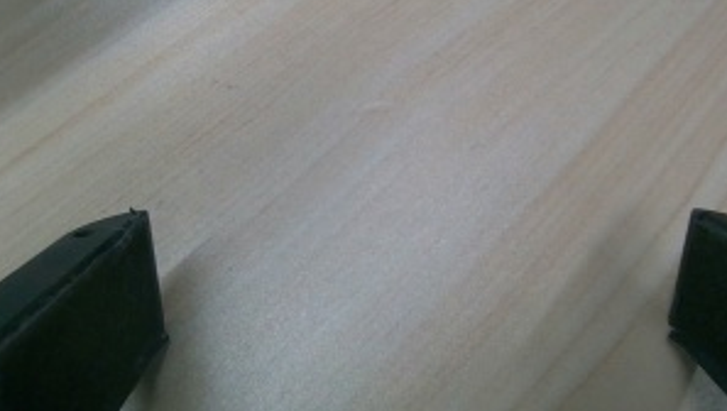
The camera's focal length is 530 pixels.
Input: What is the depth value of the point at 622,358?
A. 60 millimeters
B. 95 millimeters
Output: B
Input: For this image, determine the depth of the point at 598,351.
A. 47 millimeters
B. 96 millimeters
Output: B
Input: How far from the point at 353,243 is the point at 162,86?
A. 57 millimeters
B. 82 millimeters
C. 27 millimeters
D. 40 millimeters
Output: A
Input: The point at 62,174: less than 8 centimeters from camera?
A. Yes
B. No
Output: B
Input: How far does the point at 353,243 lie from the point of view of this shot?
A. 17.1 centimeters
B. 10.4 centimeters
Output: B
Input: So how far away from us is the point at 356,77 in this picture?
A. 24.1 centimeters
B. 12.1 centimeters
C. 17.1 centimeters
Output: B
